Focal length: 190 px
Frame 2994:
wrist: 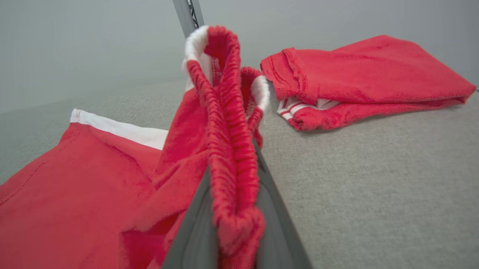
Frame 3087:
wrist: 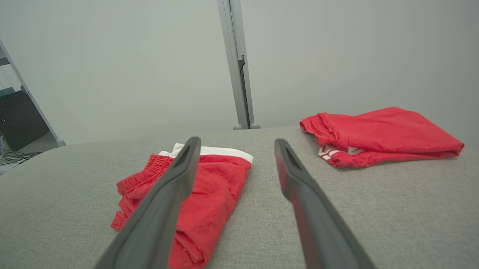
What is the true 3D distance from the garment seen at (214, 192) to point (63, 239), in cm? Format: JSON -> {"result_cm": 21.2}
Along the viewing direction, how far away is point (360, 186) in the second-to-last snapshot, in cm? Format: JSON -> {"result_cm": 14.8}
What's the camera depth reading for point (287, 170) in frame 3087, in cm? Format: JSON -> {"result_cm": 8.3}
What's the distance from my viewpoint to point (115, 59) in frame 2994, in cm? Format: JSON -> {"result_cm": 59.0}
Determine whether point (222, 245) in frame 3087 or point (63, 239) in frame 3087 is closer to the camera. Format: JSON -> {"result": "point (222, 245) in frame 3087"}
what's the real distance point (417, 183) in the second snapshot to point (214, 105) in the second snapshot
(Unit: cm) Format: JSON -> {"result_cm": 62.6}
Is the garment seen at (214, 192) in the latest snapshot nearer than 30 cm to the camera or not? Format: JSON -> {"result": true}
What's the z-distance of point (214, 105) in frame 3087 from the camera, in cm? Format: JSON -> {"result_cm": 73.6}
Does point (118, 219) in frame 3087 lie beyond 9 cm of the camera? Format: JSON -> {"result": true}
